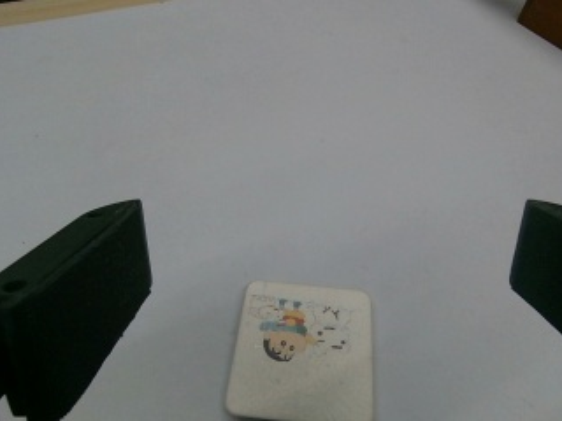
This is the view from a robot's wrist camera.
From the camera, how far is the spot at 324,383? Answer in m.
0.154 m
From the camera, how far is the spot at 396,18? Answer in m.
0.348 m
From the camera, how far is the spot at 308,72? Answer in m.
0.292 m
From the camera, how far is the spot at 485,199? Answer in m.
0.215 m
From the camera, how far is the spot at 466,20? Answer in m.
0.349 m
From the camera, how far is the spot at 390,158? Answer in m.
0.236 m
